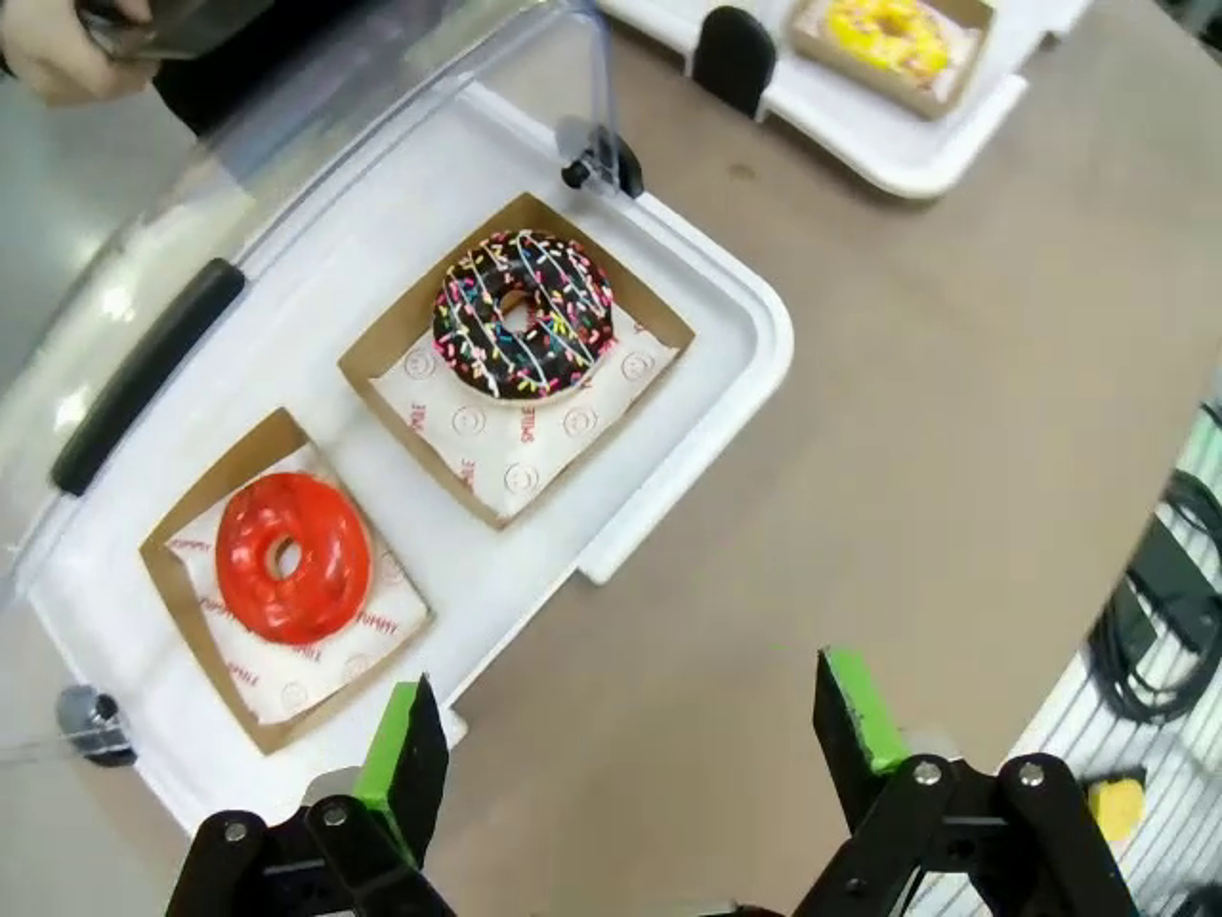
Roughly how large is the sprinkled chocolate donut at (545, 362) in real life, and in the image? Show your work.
Physical size ≈ 9.2 cm
Opposite edges: (434, 316), (611, 316)
Apparent size = 611 − 434 = 177 px
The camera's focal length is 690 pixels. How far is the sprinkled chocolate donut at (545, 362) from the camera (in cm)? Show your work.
Depth = focal length × physical size / apparent size = 690 × 9.2 / 177 = 35.9 cm
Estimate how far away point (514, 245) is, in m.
0.344
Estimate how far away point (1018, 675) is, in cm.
34.5
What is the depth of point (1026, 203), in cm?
39.6
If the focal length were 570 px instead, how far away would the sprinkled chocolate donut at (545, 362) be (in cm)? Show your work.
Depth = focal length × physical size / apparent size = 570 × 9.2 / 177 = 29.6 cm
